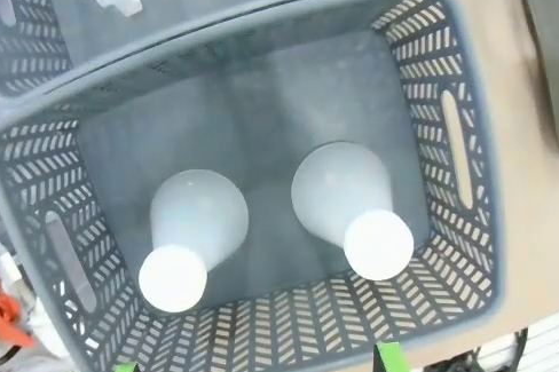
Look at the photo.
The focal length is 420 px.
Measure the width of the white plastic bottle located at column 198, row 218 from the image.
6.1 cm.

